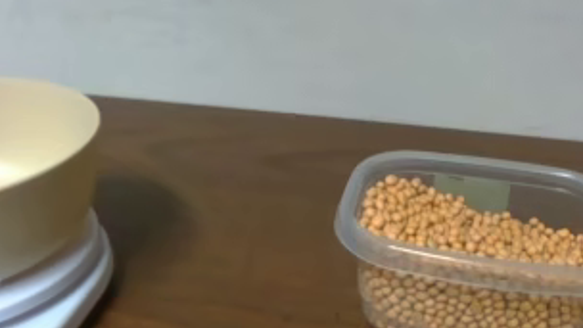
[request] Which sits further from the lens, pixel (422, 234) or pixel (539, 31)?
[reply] Pixel (539, 31).
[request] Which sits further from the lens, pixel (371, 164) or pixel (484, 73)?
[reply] Pixel (484, 73).
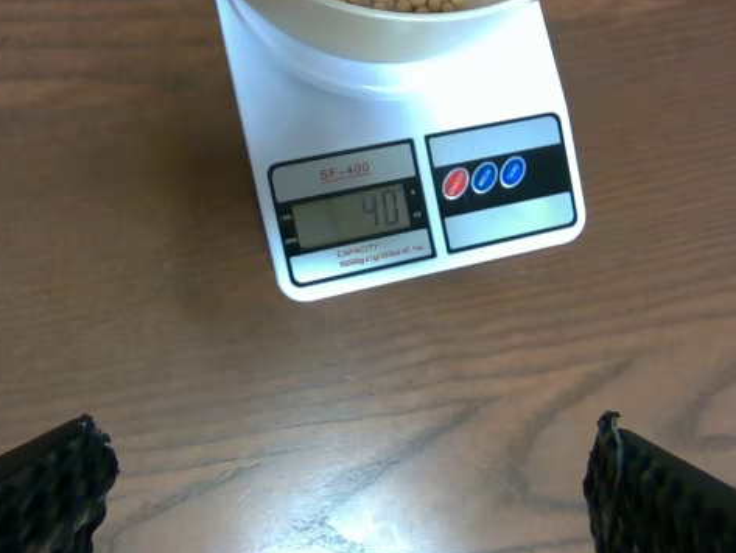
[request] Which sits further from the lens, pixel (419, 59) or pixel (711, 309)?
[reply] Pixel (711, 309).
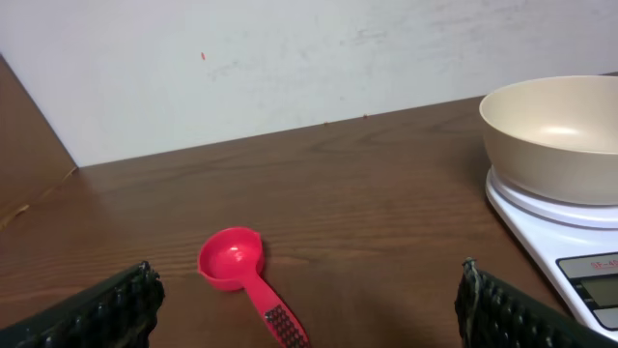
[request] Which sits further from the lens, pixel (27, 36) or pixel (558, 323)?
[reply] Pixel (27, 36).
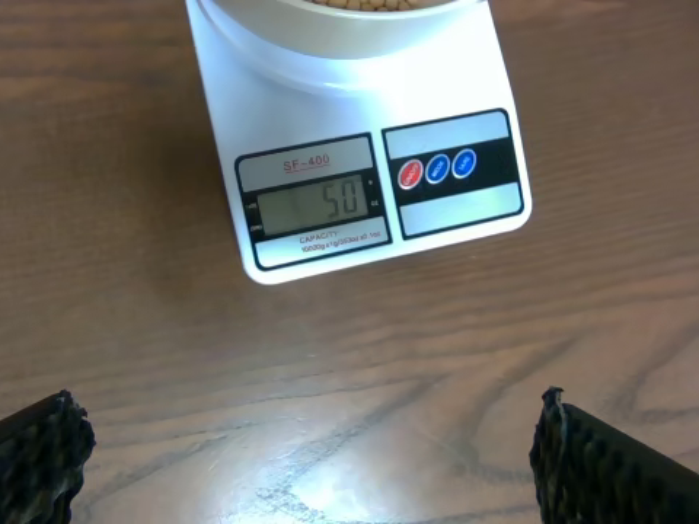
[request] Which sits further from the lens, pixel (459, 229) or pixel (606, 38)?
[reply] Pixel (606, 38).
